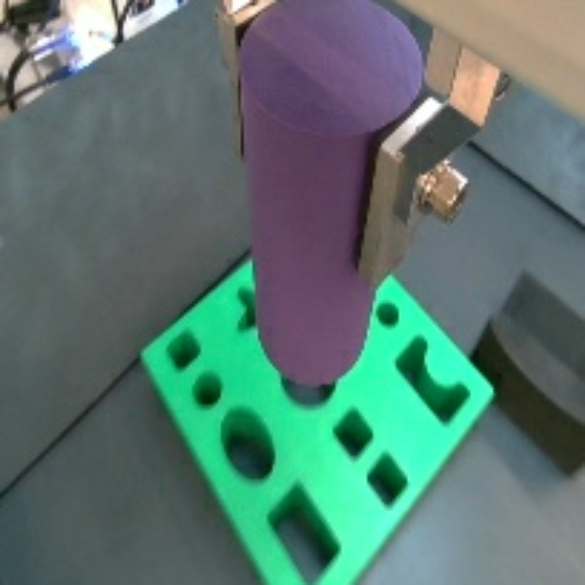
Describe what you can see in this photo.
A purple cylinder is held between metal gripper jaws above a green board with holes of different shapes. The board rests on a dark grey surface, with a dark curved piece to its right. Some cables and a blue light are visible in the top left corner.
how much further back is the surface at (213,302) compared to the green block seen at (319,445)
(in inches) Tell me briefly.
Approximately 2.4 inches.
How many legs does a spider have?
A spider has eight legs.
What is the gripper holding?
It is holding a smooth purple cylinder between its metal jaws.
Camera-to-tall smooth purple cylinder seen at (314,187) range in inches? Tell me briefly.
It's about 4.6 inches away.
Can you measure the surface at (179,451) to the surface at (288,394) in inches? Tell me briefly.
I get 4.4 inches.
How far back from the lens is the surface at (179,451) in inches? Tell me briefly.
It's 16.6 inches away.
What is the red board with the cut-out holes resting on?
The board is green, and it's on a dark grey surface.
